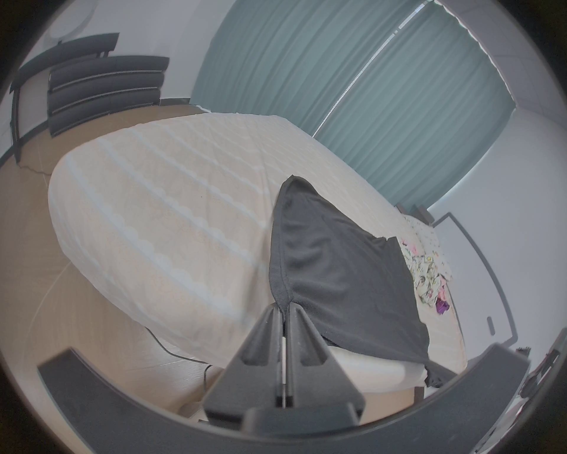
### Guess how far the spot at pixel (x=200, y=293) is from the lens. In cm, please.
Roughly 15.6cm from the viewpoint.

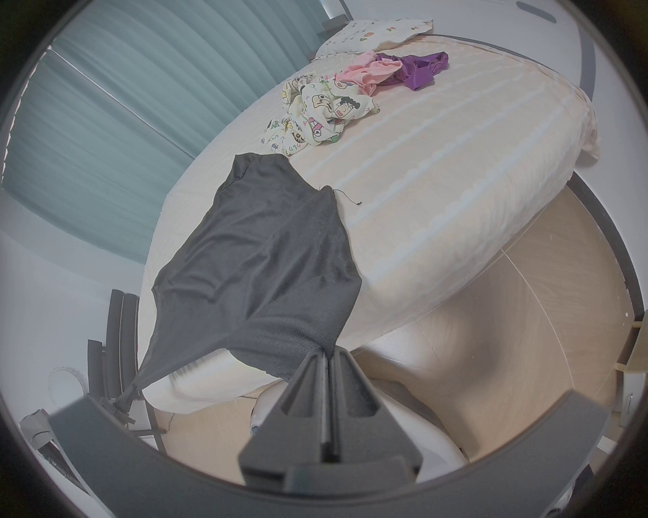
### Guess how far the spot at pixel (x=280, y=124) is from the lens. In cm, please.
Roughly 39.8cm from the viewpoint.

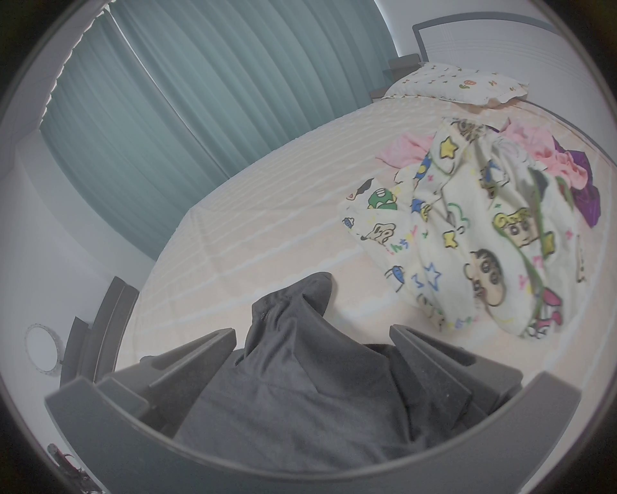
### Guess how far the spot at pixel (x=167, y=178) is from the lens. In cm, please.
Roughly 115.7cm from the viewpoint.

